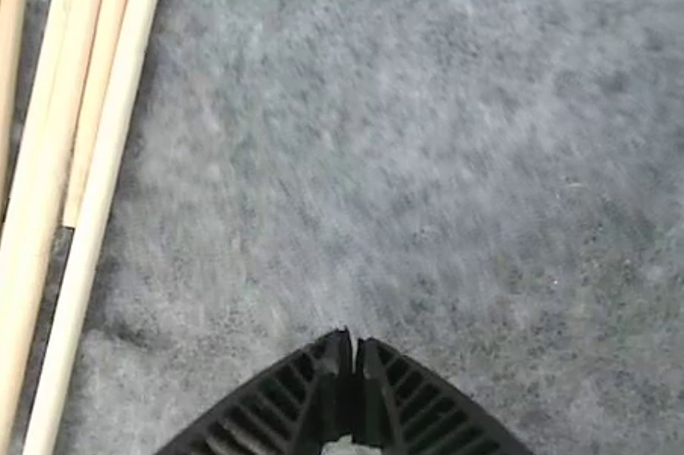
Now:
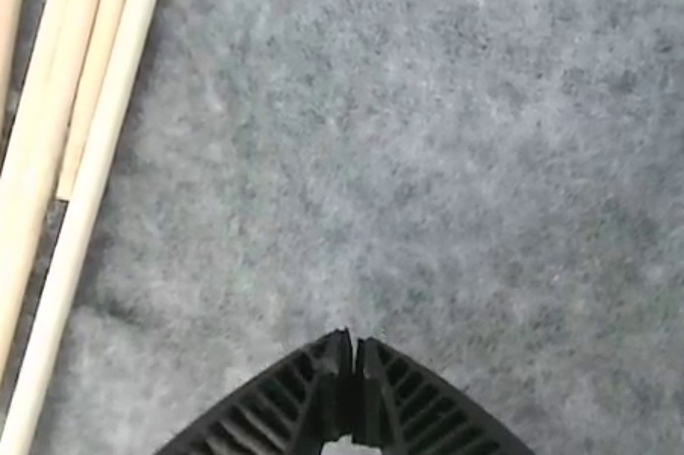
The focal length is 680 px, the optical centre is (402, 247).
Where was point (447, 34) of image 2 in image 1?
[437, 43]
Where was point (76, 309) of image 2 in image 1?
[86, 333]
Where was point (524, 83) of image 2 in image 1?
[516, 89]
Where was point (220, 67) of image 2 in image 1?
[215, 87]
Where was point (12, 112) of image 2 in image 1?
[17, 143]
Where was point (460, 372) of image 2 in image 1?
[464, 380]
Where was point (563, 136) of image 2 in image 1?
[557, 140]
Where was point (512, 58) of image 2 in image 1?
[503, 63]
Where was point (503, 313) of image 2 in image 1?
[504, 320]
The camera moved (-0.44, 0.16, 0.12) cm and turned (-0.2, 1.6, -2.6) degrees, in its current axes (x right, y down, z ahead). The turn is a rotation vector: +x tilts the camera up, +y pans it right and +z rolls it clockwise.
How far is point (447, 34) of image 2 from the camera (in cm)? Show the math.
In image 1: (437, 43)
Lens distortion: small
With the camera's turn undone = (437, 43) rotated by (0.2, -1.6, 2.6) degrees = (427, 42)
Disparity in x = 427 − 447 = -20 px
Pixels from centre = 427 − 402 = 25 px
Depth = (focal length × move right − pixels from centre × move ahead) / disparity = (680 × (-0.44) − 25 × 0.12) / (-20) = (-299.2 − 3) / (-20) = -302.2 / (-20) = 15.1 cm
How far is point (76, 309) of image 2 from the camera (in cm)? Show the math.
In image 1: (86, 333)
Lens distortion: small
With the camera's turn undone = (86, 333) rotated by (0.2, -1.6, 2.6) degrees = (59, 317)
Disparity in x = 59 − 76 = -17 px
Pixels from centre = 59 − 402 = -343 px
Depth = (focal length × move right − pixels from centre × move ahead) / disparity = (680 × (-0.44) − (-343) × 0.12) / (-17) = (-299.2 − (-41.16)) / (-17) = -258.04 / (-17) = 15.2 cm
